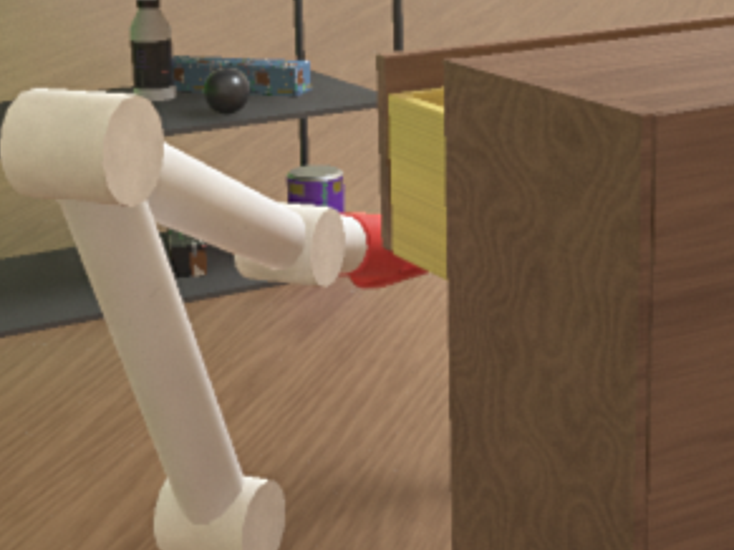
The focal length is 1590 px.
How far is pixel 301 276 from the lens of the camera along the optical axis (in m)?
1.21

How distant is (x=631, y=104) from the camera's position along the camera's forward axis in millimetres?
779

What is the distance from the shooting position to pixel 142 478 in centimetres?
147.0

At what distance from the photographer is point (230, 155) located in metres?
2.71

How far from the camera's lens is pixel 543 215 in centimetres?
84.8

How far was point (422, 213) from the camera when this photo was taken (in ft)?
3.33
